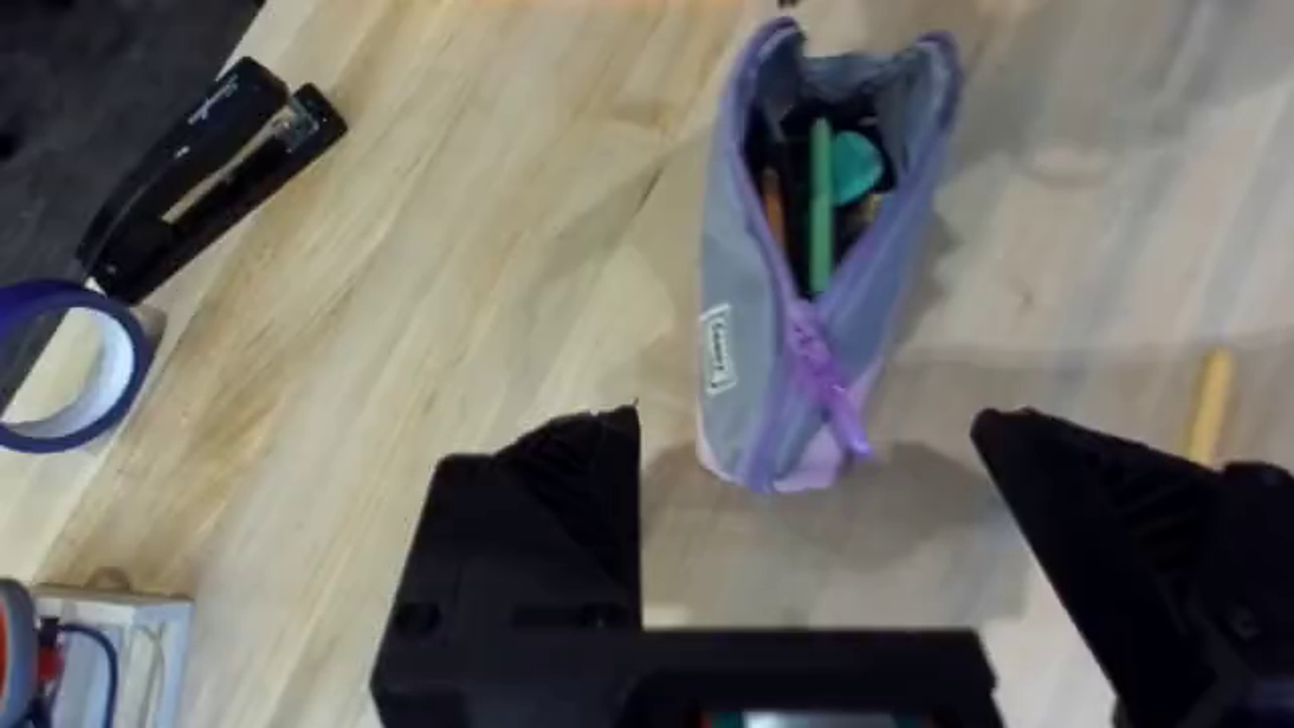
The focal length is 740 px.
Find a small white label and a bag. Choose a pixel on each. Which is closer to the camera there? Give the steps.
Small white label: pixel (716, 320), depth ≈ 34.7 cm
Bag: pixel (793, 350), depth ≈ 29.9 cm
Depths: 29.9 < 34.7
Answer: bag
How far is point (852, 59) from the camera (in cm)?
37.3
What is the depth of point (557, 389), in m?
0.41
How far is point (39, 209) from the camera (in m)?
1.67
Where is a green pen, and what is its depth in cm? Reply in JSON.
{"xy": [819, 134], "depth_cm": 38.2}
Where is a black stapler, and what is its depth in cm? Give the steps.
Position in the image: (249, 138)
Opposite edges: (87, 268), (306, 85)
Size in the image = √((306 − 87)² + (268 − 85)²) = 285 px
Physical size ≈ 17.2 cm
Depth = focal length × physical size / size in the image = 740 × 17.2 / 285 = 44.7 cm
